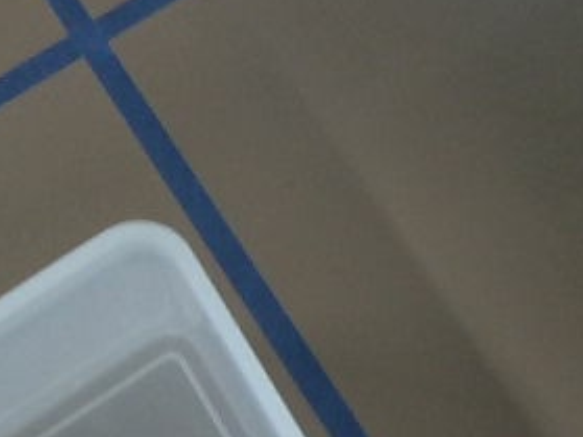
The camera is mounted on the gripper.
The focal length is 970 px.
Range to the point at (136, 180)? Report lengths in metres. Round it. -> About 0.33m.
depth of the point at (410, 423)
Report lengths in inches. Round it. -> About 12in.
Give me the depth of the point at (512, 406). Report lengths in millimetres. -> About 317mm.
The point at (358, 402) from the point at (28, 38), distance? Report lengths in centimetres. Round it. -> About 17cm.
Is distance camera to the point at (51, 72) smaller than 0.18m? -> No.
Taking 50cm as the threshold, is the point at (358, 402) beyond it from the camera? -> No.
